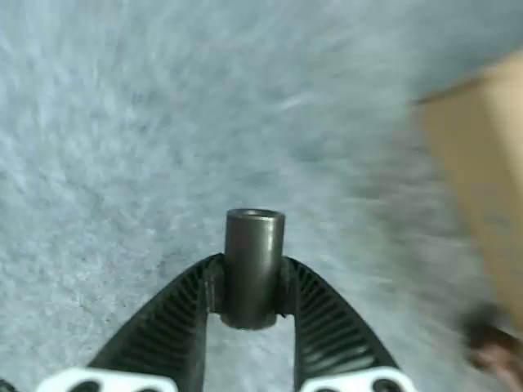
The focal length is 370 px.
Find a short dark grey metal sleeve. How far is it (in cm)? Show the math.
Position in the image: (253, 230)
Edges: (224, 267), (280, 270)
Size in the image = √((280 − 224)² + (270 − 267)²) = 56 px
True size ≈ 1.7 cm
Depth = focal length × true size / size in the image = 370 × 1.7 / 56 = 11.2 cm
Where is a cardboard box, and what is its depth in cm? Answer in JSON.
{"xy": [471, 122], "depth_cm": 11.2}
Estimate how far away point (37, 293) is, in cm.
15.5
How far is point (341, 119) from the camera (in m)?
0.14
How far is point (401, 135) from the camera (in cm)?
14.5
